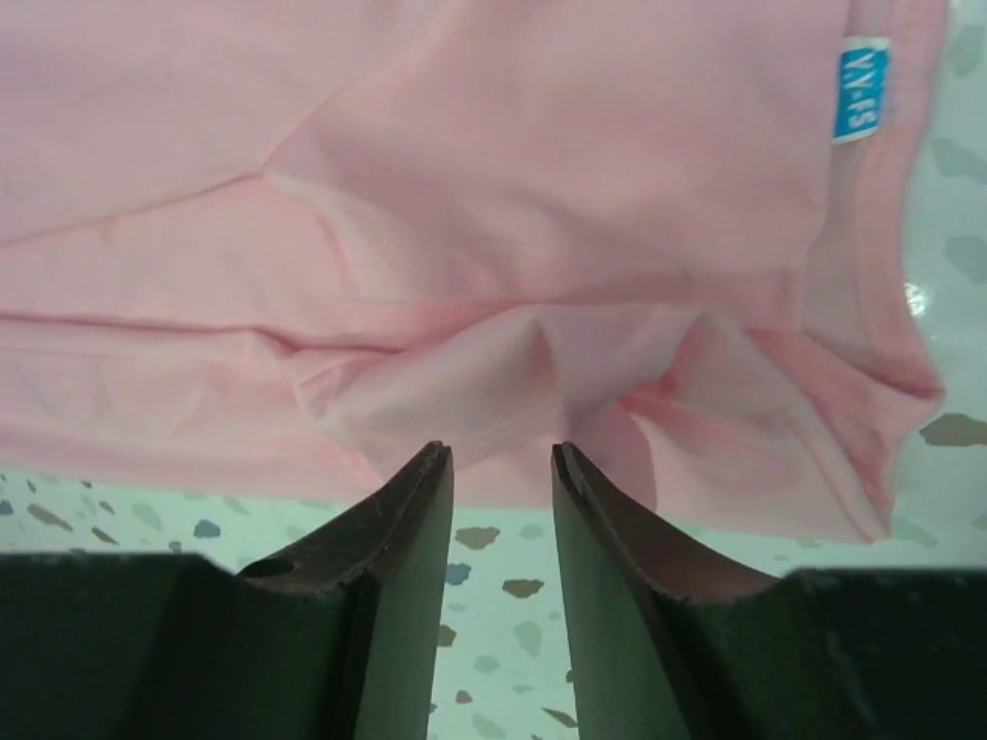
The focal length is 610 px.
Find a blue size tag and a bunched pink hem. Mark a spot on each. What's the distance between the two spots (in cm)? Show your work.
Blue size tag: pixel (865, 88), depth ≈ 15.7 cm
Bunched pink hem: pixel (509, 370), depth ≈ 19.5 cm
Difference in the image plane ≈ 11.8 cm
Depth difference = 19.5 − 15.7 = 3.8 cm
Distance = √(difference in the image plane² + depth difference²) = √(11.8² + 3.8²) = 12.4 cm
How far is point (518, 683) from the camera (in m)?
0.292
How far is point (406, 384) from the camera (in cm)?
20.4
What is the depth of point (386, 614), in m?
0.071
